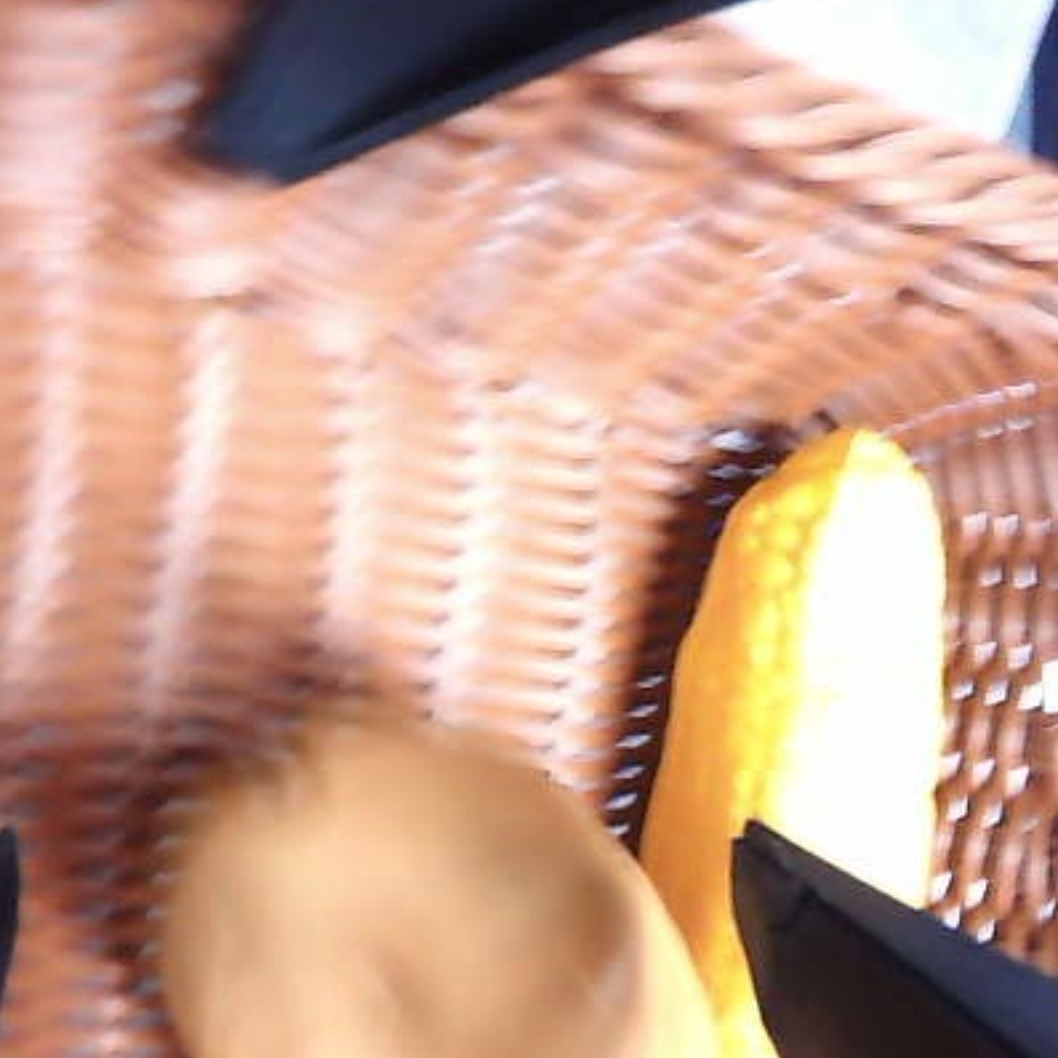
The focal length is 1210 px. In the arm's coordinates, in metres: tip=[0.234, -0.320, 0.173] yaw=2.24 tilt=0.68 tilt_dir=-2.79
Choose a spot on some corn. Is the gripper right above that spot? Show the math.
Corn: pixel (814, 755)
Where the gripper would land: (342, 880)
Error right in the picture: about 0.080 m
Error up in the picture: about 0.022 m
Picture right, in the arm's axes = (cos(yaw), sin(yaw)) = (cos(2.24), sin(2.24)) = (-0.620, 0.784)
Picture up, in the arm's axes = (-sin(yaw), cos(yaw)) = (-0.784, -0.620)
Move = error right * picture right + error up * picture up = 0.080 * (-0.620, 0.784) + 0.022 * (-0.784, -0.620) = (-0.067, 0.049) m
Goal = tip + move = (0.234, -0.320) + (-0.067, 0.049) = (0.167, -0.271) m
Length of the move = sqrt((-0.067)^2 + 0.049^2) = 0.083 m
Lined up (within 0.02 m)? 0.083 >= 0.02, so no
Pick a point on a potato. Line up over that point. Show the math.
Potato: pixel (441, 1022)
Where the gripper would land: (342, 880)
Error right in the picture: about 0.010 m
Error up in the picture: about -0.017 m
Picture right, in the arm's axes = (cos(yaw), sin(yaw)) = (cos(2.24), sin(2.24)) = (-0.620, 0.784)
Picture up, in the arm's axes = (-sin(yaw), cos(yaw)) = (-0.784, -0.620)
Move = error right * picture right + error up * picture up = 0.010 * (-0.620, 0.784) + (-0.017) * (-0.784, -0.620) = (0.007, 0.018) m
Goal = tip + move = (0.234, -0.320) + (0.007, 0.018) = (0.241, -0.302) m
Length of the move = sqrt(0.007^2 + 0.018^2) = 0.019 m
Lined up to begin with (within 0.02 m)? 0.019 < 0.02, so yes
